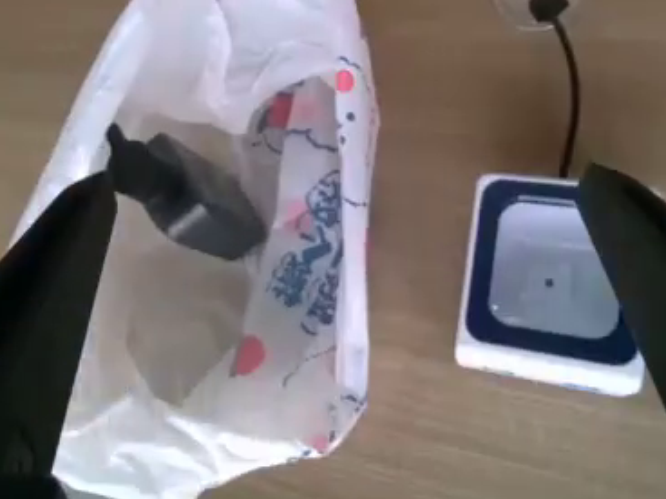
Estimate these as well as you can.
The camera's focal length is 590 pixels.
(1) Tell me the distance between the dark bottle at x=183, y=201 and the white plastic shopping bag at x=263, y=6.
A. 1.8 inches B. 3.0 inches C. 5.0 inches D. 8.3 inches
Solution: C
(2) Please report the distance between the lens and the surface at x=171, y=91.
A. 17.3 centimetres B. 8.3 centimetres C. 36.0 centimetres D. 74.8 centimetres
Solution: C
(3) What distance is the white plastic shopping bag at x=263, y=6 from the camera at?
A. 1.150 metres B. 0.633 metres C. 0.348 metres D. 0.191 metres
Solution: C
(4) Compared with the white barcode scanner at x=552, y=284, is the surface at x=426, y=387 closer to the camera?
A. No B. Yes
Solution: A
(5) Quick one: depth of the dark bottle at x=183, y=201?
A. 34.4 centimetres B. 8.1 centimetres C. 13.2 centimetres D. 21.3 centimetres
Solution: A
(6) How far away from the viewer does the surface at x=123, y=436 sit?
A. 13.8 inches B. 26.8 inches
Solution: A
